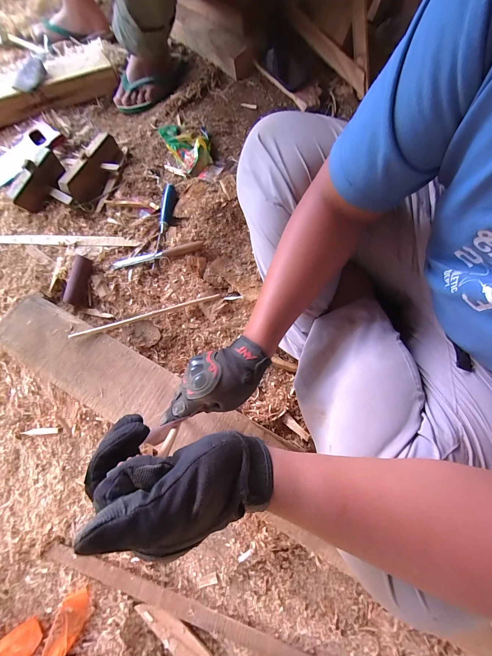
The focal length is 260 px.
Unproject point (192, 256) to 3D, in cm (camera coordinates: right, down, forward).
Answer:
(-12.0, -16.1, 57.6)

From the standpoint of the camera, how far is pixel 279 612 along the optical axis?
0.421m

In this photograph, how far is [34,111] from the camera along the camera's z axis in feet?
2.339

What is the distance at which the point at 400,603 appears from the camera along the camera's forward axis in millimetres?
240

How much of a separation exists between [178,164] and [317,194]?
49.3cm

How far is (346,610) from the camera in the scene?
417 mm

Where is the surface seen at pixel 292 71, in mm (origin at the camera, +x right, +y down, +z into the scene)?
(159, -869, 874)

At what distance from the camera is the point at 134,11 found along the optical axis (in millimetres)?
549

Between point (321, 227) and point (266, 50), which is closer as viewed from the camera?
point (321, 227)

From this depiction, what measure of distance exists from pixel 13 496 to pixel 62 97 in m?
1.024

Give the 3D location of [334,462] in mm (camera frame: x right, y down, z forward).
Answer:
(80, 123, 235)

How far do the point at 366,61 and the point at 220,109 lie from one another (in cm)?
38.8

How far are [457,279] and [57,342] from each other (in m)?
0.621

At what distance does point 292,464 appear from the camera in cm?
22.7

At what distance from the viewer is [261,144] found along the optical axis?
39.7 cm

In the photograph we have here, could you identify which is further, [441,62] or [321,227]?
[321,227]

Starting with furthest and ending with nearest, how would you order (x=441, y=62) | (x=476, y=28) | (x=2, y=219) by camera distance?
(x=2, y=219)
(x=441, y=62)
(x=476, y=28)

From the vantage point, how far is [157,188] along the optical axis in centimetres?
65.3

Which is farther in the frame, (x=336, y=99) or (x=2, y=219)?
(x=336, y=99)

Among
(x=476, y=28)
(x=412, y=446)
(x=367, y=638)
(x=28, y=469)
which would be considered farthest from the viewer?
(x=28, y=469)

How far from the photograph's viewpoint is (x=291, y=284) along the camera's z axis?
1.148 ft

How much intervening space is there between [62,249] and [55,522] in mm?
553

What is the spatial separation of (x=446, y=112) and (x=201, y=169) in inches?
23.49
